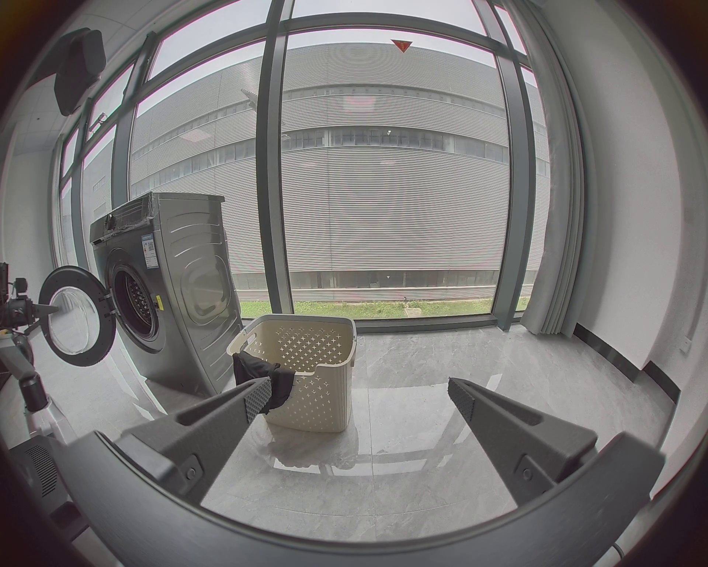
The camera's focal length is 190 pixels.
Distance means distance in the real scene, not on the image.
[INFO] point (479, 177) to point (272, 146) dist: 1193 millimeters
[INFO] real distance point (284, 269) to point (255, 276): 213 millimeters
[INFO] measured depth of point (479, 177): 945 millimeters
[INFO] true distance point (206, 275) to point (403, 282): 1036 millimeters
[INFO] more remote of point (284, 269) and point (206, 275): point (284, 269)
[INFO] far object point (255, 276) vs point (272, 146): point (255, 276)
